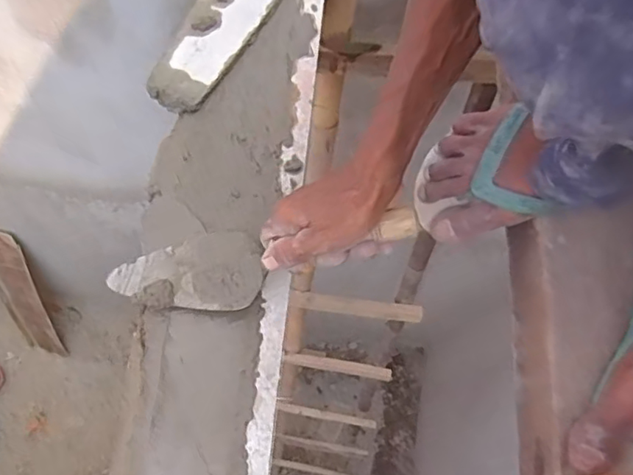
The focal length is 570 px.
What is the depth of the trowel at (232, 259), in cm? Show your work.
Edge pixels: (107, 277), (413, 236)
True size ≈ 28.9 cm
Size in pixels = √((413 − 107)² + (277 − 236)²) = 309 px
Distance from the camera = focal length × true size / size in pixels = 570 × 28.9 / 309 = 53.3 cm
